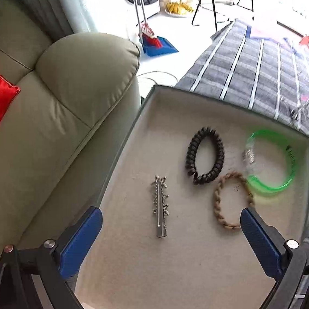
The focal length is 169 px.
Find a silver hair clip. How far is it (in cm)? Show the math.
Position in the image: (160, 205)
Edge pixels: (159, 176), (162, 238)
Size in pixels = √((162 − 159)² + (238 − 176)²) = 62 px
Actual size ≈ 6.5 cm
Distance from the camera = focal length × actual size ÷ size in pixels = 169 × 6.5 ÷ 62 = 17.7 cm
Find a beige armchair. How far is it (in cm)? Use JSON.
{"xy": [46, 126], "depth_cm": 31.5}
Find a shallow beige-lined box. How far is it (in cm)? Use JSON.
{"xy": [196, 287], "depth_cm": 14.0}
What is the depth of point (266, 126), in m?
0.180
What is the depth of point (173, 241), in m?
0.158
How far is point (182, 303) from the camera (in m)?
0.134
